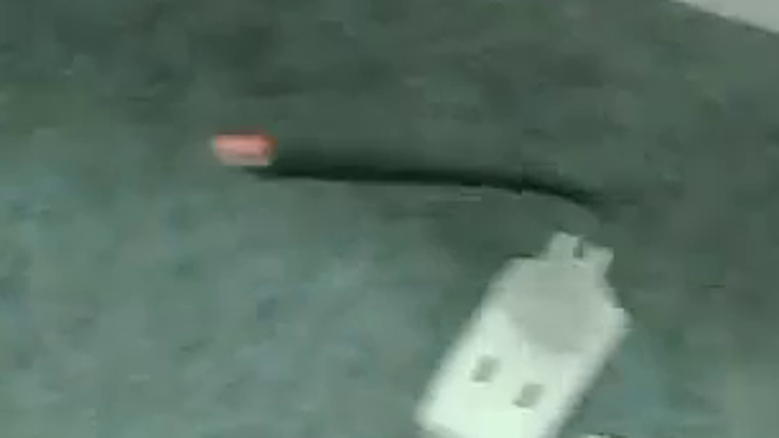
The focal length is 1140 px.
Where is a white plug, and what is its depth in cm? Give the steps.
Position in the image: (548, 324)
Opposite edges: (465, 330), (576, 401)
Span in pixels = sqrt((576 - 465)^2 + (401 - 330)^2) = 132 px
Physical span: about 3.0 cm
Distance = focal length * physical span / span in pixels = 1140 * 3.0 / 132 = 25.9 cm
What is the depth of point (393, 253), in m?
0.290
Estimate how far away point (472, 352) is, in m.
0.262
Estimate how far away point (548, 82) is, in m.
0.308
